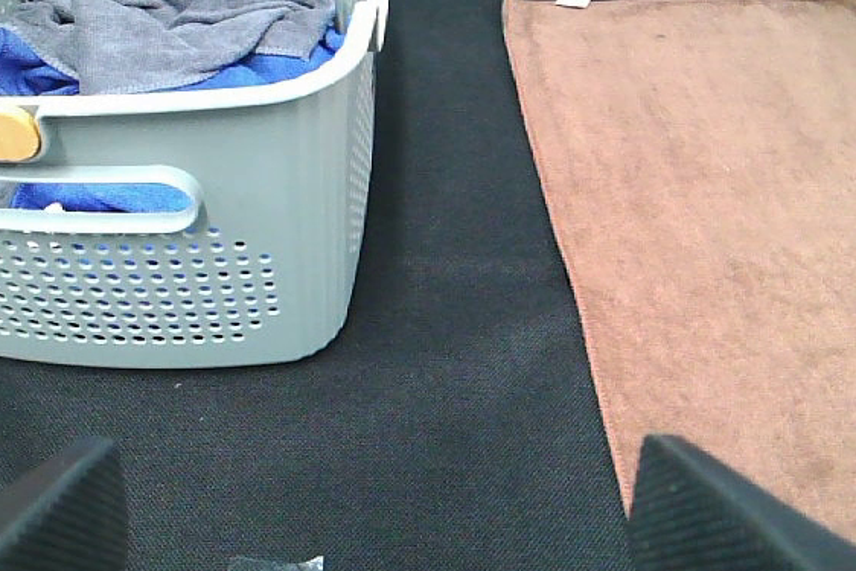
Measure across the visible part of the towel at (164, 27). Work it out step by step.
True size ~ 21.7 cm
Endpoints: (5, 27), (326, 27)
Size in the image = 326 - 5 = 321 px
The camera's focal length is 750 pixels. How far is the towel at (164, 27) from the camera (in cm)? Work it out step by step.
Distance from the camera = focal length * true size / size in the image = 750 * 21.7 / 321 = 50.7 cm
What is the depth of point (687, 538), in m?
0.103
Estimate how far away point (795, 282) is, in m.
0.473
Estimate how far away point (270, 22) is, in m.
0.549
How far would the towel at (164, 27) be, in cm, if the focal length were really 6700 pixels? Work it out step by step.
Distance from the camera = focal length * true size / size in the image = 6700 * 21.7 / 321 = 452.9 cm
